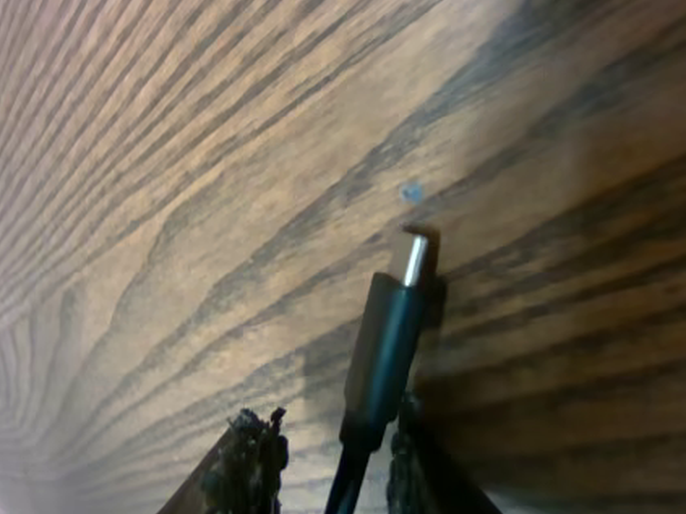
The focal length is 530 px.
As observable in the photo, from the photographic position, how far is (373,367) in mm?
77

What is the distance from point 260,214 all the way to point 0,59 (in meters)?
0.101

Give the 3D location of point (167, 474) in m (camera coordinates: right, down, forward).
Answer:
(-0.059, 0.074, 0.179)

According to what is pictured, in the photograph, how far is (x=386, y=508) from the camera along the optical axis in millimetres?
110

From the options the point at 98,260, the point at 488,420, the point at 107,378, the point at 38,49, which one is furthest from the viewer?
the point at 107,378

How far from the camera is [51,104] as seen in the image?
136 mm

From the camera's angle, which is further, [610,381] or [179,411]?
[179,411]

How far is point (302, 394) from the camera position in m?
0.115

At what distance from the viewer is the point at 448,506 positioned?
6.2 centimetres

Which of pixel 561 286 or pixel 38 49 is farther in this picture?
pixel 38 49

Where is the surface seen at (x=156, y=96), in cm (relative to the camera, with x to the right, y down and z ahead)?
(-3.9, -3.3, 10.8)

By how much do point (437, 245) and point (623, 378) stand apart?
3.1cm

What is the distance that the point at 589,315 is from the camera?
0.227ft

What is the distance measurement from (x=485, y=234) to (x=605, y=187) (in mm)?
17

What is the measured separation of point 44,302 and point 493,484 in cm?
17.0

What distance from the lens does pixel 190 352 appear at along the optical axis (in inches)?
5.43

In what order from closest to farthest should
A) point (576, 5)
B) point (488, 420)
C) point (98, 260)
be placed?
point (576, 5), point (488, 420), point (98, 260)

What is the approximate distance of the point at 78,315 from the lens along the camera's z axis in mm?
175

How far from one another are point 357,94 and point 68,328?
6.07 inches

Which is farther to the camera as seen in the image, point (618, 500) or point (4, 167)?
point (4, 167)

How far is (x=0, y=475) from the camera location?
1.241ft

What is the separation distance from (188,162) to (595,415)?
0.087 metres

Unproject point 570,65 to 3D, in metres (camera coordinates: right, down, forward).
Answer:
(0.026, -0.022, 0.060)
